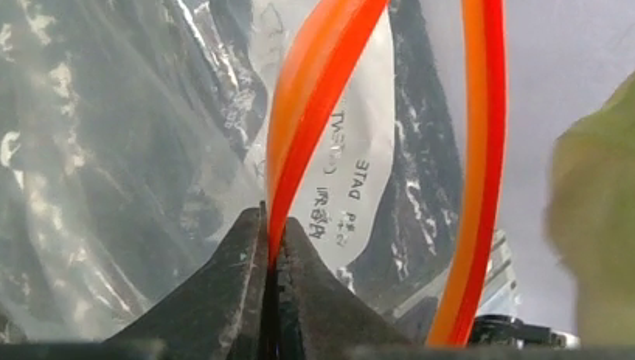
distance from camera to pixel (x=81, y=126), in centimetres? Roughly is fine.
The camera is 37 cm from pixel (x=81, y=126).
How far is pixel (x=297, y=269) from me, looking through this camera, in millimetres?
It's 109 mm away.
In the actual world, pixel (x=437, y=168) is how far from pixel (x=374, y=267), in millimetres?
Somewhere around 170 mm.
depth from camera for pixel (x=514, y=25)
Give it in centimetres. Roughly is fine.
Its depth is about 76 cm.
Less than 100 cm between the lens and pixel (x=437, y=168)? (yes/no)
Yes.
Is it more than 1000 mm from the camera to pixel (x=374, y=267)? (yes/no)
No.
